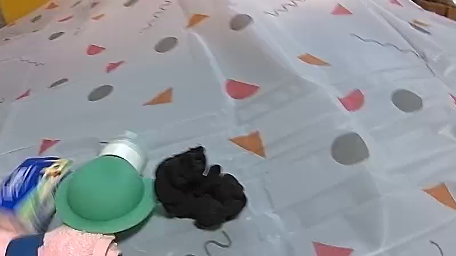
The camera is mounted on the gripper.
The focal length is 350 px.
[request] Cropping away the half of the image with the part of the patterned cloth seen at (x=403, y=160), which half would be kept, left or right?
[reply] Left.
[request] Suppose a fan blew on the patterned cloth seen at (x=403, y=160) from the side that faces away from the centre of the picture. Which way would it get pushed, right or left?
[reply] Left.
